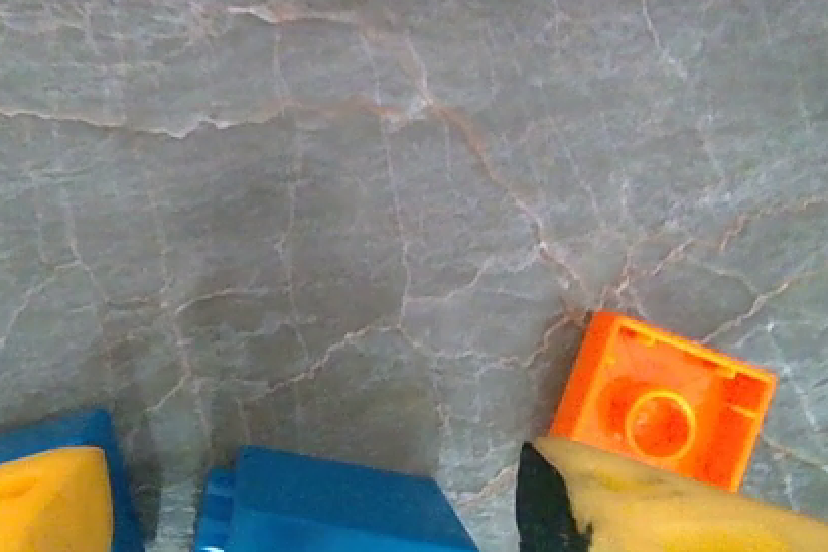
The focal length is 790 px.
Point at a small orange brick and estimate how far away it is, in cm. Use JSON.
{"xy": [665, 401], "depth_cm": 14.1}
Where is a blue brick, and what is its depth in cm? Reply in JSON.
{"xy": [339, 550], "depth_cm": 11.7}
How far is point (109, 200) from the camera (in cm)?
14.9
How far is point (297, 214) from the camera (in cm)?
15.0
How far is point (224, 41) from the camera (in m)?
0.151
